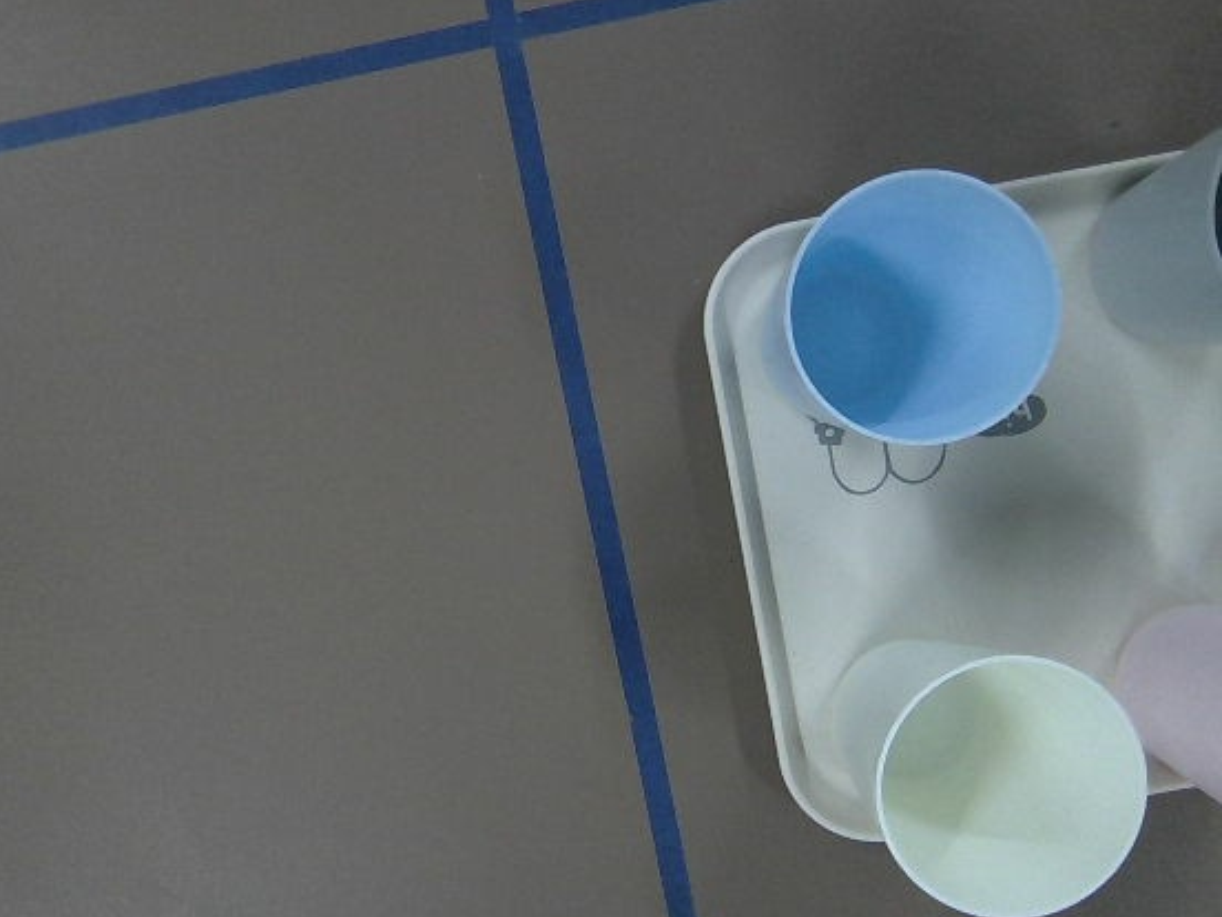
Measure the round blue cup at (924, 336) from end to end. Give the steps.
Physical span ≈ 8.0 cm
Opposite edges: (924, 169), (924, 444)
Span in pixels = 444 − 169 = 275 px
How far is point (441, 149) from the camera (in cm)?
37.4
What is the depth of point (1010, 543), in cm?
37.6
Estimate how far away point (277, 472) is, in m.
0.380
